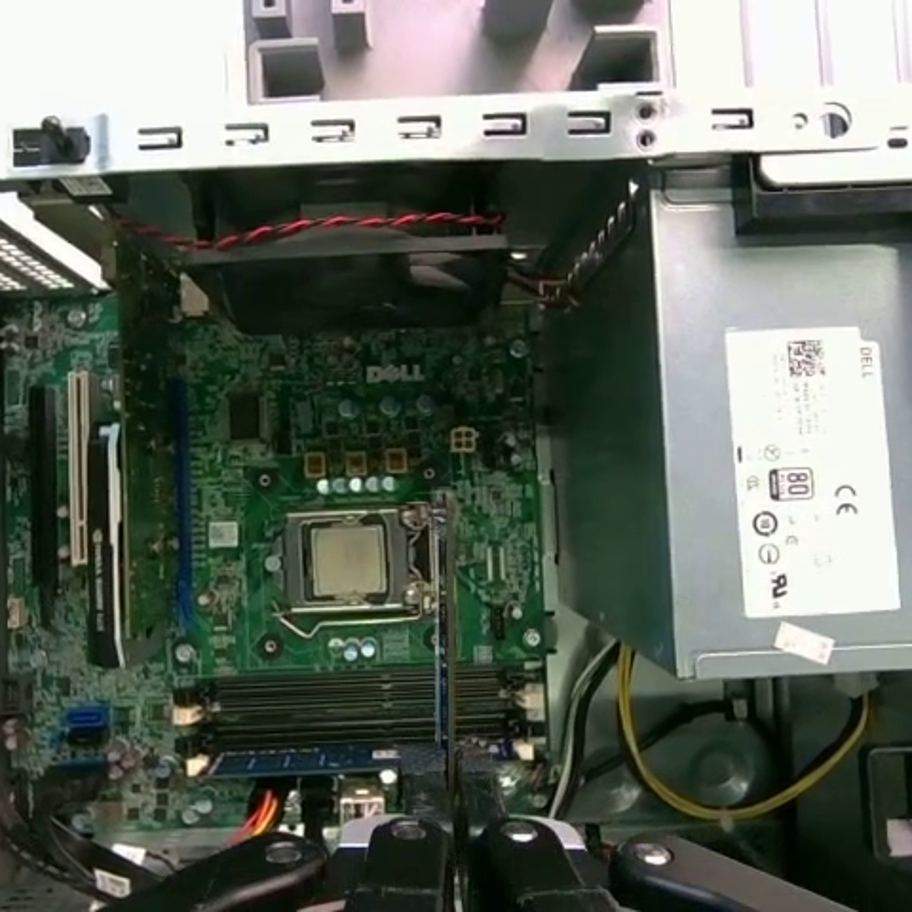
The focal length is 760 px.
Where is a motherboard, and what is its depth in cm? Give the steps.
Pixel: (274, 550)
Opposite edges: (7, 538), (541, 545)
Span in the image = sqrt((541 - 7)^2 + (545 - 538)^2) = 534 px
True span: about 24.2 cm
Distance = focal length * true span / span in the image = 760 * 24.2 / 534 = 34.4 cm
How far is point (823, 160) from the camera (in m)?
0.20
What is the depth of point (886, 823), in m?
0.20
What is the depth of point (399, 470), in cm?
33.7
